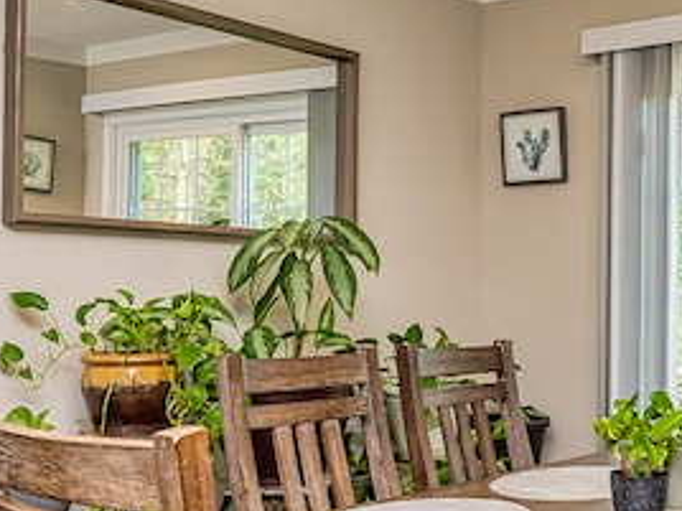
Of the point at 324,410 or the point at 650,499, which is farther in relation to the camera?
the point at 324,410

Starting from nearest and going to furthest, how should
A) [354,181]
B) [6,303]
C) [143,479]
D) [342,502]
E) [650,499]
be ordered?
[143,479] → [650,499] → [342,502] → [6,303] → [354,181]

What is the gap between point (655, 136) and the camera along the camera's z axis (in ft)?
12.5

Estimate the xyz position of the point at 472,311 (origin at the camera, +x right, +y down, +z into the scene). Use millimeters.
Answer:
(527, 225, 4287)

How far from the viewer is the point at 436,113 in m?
4.17

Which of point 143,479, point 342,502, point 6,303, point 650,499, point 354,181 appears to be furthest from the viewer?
point 354,181

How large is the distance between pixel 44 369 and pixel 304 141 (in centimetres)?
116

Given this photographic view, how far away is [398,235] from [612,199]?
798mm

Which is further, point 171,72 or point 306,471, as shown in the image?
point 171,72

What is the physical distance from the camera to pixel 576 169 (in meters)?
4.05

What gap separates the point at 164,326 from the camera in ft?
9.84

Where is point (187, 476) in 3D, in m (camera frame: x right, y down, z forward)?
(-0.14, 0.20, 0.99)

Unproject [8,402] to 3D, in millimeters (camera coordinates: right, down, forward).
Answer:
(-845, 384, 2885)

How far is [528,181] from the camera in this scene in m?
4.18

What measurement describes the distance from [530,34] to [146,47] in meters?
1.65

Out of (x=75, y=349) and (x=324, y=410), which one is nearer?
(x=324, y=410)

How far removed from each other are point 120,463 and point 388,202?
9.68 feet

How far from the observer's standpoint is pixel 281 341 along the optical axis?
3481 mm

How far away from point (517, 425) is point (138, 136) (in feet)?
4.43

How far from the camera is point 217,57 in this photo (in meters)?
3.39

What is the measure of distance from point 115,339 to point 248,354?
409 mm

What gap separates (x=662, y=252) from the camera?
12.4ft

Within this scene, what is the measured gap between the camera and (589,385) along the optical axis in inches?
156
